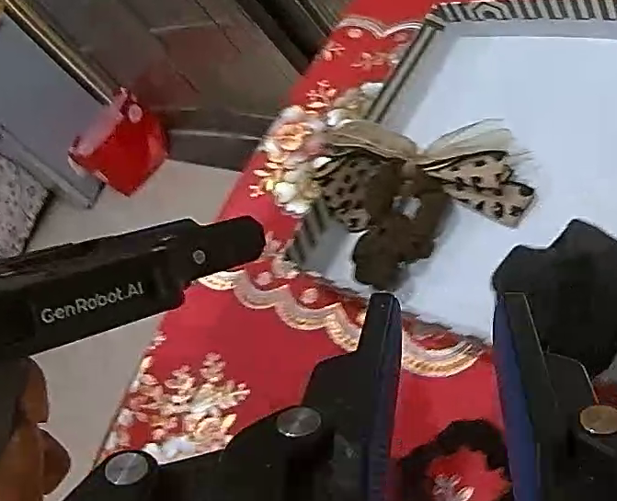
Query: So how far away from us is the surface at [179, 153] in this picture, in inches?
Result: about 97.8 inches
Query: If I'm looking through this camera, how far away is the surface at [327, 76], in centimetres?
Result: about 49.0 centimetres
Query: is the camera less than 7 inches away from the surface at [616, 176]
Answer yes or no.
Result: no
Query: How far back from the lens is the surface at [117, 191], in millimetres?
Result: about 2743 millimetres
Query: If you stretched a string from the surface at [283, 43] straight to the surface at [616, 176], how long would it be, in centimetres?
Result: about 120.7 centimetres
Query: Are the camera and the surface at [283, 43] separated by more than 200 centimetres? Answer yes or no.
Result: no
